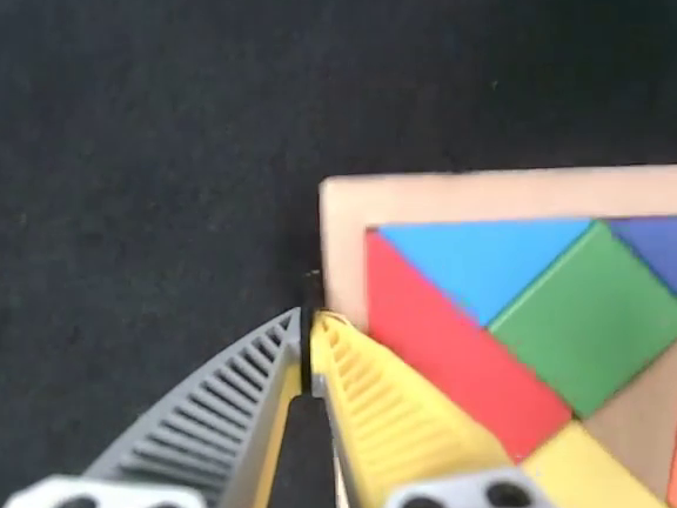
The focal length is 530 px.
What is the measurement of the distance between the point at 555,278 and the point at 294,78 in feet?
0.239

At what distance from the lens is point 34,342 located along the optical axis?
125 mm

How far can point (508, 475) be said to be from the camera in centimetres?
7.8

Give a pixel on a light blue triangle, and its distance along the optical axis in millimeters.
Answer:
(483, 256), 122 millimeters

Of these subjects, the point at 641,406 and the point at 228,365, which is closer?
the point at 228,365

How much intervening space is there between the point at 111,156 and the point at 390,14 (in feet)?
0.217

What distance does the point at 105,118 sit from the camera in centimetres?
11.3

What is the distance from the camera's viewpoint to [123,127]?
11.3cm

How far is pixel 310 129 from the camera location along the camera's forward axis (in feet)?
0.376

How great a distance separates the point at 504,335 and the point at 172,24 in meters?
0.100

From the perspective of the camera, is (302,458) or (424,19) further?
(302,458)

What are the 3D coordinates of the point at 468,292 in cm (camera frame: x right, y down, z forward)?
(3.0, 0.9, 12.4)

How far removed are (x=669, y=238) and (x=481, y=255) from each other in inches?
1.65

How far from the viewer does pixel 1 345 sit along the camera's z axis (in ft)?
0.410

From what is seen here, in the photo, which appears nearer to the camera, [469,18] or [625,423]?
[469,18]

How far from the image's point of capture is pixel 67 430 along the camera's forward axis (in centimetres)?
13.1

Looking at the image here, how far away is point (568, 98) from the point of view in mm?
115

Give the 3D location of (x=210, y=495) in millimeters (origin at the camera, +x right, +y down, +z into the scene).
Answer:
(-18, 34, 77)
